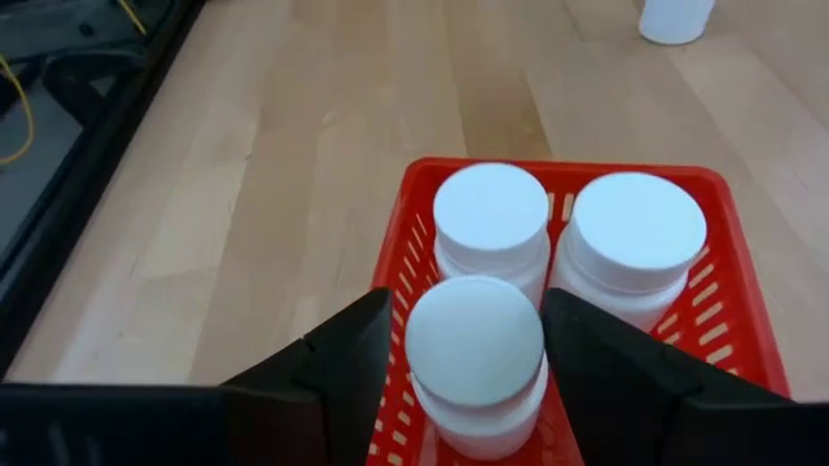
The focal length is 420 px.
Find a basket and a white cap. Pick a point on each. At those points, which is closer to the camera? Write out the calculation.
Basket: pixel (715, 325), depth ~ 13.3 cm
White cap: pixel (473, 325), depth ~ 11.1 cm
Compare the depths: 11.1 < 13.3
Closer to the camera: white cap
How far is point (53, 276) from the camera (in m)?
0.238
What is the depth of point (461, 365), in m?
0.106
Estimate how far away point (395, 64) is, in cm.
32.0
